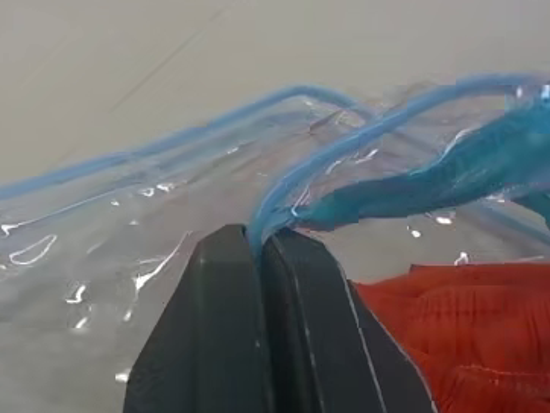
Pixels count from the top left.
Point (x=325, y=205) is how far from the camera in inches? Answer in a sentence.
Its depth is about 3.7 in.
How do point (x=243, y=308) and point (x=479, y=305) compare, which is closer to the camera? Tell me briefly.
Should be point (x=243, y=308).
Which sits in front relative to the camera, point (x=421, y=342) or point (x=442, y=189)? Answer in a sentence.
Point (x=442, y=189) is the nearer one.
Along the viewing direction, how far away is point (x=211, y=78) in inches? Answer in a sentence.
The camera is 14.3 in from point (x=211, y=78).
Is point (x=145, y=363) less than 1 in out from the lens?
No
